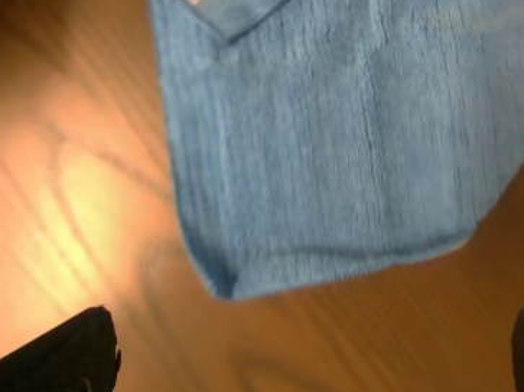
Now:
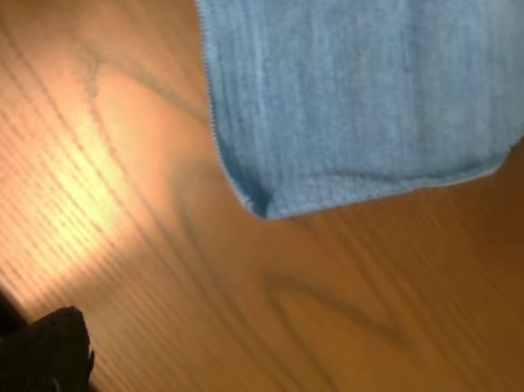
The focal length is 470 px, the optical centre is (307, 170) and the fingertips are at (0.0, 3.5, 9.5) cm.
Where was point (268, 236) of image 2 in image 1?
[236, 316]
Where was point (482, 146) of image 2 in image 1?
[450, 220]
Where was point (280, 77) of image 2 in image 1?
[245, 154]
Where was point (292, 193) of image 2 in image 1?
[257, 273]
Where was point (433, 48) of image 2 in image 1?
[396, 122]
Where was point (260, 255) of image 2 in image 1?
[229, 337]
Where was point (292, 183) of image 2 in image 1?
[258, 263]
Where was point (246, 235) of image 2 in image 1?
[213, 316]
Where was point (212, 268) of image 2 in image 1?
[180, 351]
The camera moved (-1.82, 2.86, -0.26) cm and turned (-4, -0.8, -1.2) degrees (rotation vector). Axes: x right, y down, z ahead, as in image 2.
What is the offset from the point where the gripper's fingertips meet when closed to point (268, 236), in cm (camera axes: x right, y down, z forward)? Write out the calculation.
Same point in image 1: (236, 316)
Lens distortion: small
Corrected for the turn = (236, 316) rotated by (4, 0.8, 1.2) degrees = (241, 279)
Parallax in y = 279 − 236 = 43 px
Pixels from centre = 279 − 170 = 109 px
Depth = (focal length × move down − pixels from centre × move ahead) / parallax = (470 × 2.86 − 109 × (-0.26)) / 43 = (1344.2 − (-28.34)) / 43 = 1372.54 / 43 = 31.9 cm
Right of the camera = (x − centre x) × depth / focal length = (268 − 307) × 31.9 / 470 = -2.6 cm
Down from the camera = (y − centre y) × depth / focal length = (236 − 170) × 31.9 / 470 = 4.5 cm
From the fingertips = (right, down, depth) − fingertips = (-2.6, 4.5, 31.9) − (0.0, 3.5, 9.5) = (-2.6, 1.0, 22.4) cm
If I closed now, would that point be between the fingertips? no
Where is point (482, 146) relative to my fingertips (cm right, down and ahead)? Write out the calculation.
Same point in image 1: (450, 220)
Lens distortion: small
Corrected for the turn = (450, 220) rotated by (4, 0.8, 1.2) degrees = (456, 190)
Parallax in y = 190 − 146 = 44 px
Pixels from centre = 190 − 170 = 20 px
Depth = (focal length × move down − pixels from centre × move ahead) / parallax = (470 × 2.86 − 20 × (-0.26)) / 44 = (1344.2 − (-5.2)) / 44 = 1349.4 / 44 = 30.7 cm
Right of the camera = (x − centre x) × depth / focal length = (482 − 307) × 30.7 / 470 = 11.4 cm
Down from the camera = (y − centre y) × depth / focal length = (146 − 170) × 30.7 / 470 = -1.6 cm
From the fingertips = (right, down, depth) − fingertips = (11.4, -1.6, 30.7) − (0.0, 3.5, 9.5) = (11.4, -5.1, 21.2) cm
If I closed now, would that point be between the fingertips? no
